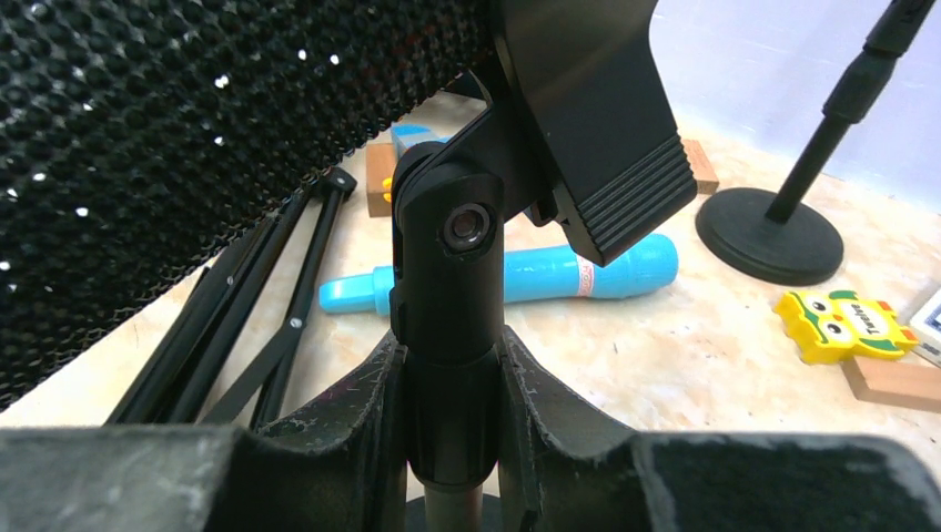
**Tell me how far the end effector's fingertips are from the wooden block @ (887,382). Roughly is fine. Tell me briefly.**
The gap between the jaw tips and the wooden block @ (887,382) is about 11 inches.

